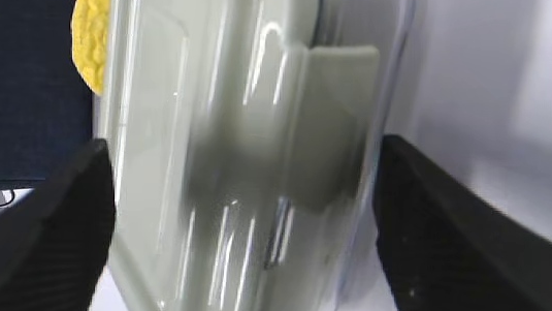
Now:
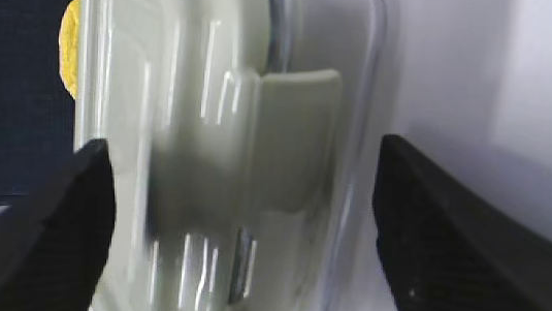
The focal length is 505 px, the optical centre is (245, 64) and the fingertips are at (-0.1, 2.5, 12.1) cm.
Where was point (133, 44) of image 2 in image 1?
[169, 23]
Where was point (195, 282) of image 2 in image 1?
[232, 247]
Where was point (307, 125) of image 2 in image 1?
[347, 99]
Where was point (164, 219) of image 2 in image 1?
[202, 190]
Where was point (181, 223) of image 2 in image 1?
[218, 194]
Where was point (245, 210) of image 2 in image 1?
[283, 182]
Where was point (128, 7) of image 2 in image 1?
out of view
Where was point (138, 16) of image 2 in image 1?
out of view
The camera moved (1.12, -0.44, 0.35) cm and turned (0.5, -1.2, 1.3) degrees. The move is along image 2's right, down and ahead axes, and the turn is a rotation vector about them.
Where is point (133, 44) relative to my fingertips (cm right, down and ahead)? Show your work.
Match in image 1: (169, 23)
Lens distortion: small
Without the rotation = (169, 23) rotated by (-0.5, 1.2, -1.3) degrees = (179, 29)
Shift in x = 179 - 133 = 46 px
Pixels from centre = 179 - 245 = -66 px
Depth = (focal length * move right - pixels from centre * move ahead) / shift = (505 * 1.12 - (-66) * 0.35) / 46 = (565.6 - (-23.1)) / 46 = 588.7 / 46 = 12.8 cm
Right of the camera = (x - centre x) * depth / focal length = (133 - 245) * 12.8 / 505 = -2.8 cm
Down from the camera = (y - centre y) * depth / focal length = (44 - 64) * 12.8 / 505 = -0.5 cm
Offset = (right, down, depth) - fingertips = (-2.8, -0.5, 12.8) - (-0.1, 2.5, 12.1) = (-2.7, -3.0, 0.7) cm
Would the fingertips close on that exact spot? no
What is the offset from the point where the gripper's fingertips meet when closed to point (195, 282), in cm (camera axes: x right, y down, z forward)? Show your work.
Match in image 1: (232, 247)
Lens distortion: small
Without the rotation = (232, 247) rotated by (-0.5, 1.2, -1.3) degrees = (247, 252)
Shift in x = 247 - 195 = 52 px
Pixels from centre = 247 - 245 = 2 px
Depth = (focal length * move right - pixels from centre * move ahead) / shift = (505 * 1.12 - 2 * 0.35) / 52 = (565.6 - 0.7) / 52 = 564.9 / 52 = 10.9 cm
Right of the camera = (x - centre x) * depth / focal length = (195 - 245) * 10.9 / 505 = -1.1 cm
Down from the camera = (y - centre y) * depth / focal length = (282 - 64) * 10.9 / 505 = 4.7 cm
Offset = (right, down, depth) - fingertips = (-1.1, 4.7, 10.9) - (-0.1, 2.5, 12.1) = (-1.0, 2.2, -1.2) cm
Would the fingertips close on that exact spot? maybe
